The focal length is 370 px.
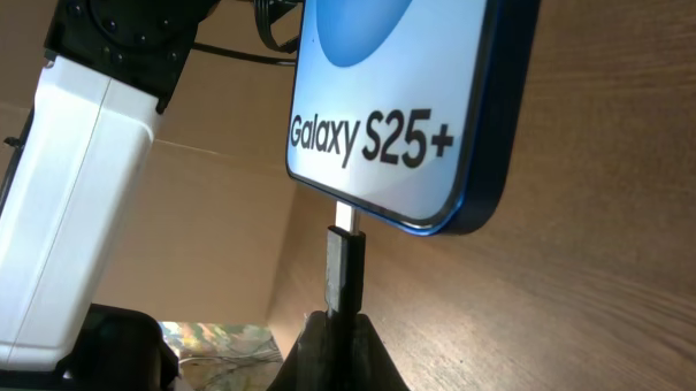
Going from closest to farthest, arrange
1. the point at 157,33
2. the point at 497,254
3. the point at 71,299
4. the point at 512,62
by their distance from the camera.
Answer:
the point at 512,62 < the point at 157,33 < the point at 71,299 < the point at 497,254

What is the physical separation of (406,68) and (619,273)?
0.911ft

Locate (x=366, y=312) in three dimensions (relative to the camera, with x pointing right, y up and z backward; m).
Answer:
(0.026, -0.167, -0.534)

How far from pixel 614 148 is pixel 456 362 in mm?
242

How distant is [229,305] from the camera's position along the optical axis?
35.62 inches

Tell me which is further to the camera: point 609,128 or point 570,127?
point 570,127

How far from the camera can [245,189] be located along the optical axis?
863 mm

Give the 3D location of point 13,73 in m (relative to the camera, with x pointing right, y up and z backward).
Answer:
(-0.595, 0.218, -0.654)

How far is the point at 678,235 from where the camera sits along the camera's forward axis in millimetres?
235

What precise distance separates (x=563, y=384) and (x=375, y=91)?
30.8 cm

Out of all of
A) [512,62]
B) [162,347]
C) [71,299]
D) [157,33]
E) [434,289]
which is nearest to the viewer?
[512,62]

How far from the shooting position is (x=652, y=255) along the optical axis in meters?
0.244

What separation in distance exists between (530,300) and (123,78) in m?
0.334

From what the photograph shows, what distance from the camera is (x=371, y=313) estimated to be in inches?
20.65

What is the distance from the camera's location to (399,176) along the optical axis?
6.1 cm

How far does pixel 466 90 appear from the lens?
50mm

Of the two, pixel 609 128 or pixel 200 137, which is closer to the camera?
pixel 609 128

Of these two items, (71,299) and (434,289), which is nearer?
(71,299)

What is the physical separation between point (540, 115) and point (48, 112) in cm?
36.4

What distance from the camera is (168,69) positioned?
20.0 cm

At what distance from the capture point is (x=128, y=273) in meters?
0.804

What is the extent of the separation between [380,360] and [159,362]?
0.295 m

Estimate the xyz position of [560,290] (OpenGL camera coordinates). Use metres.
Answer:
(0.168, -0.075, -0.294)
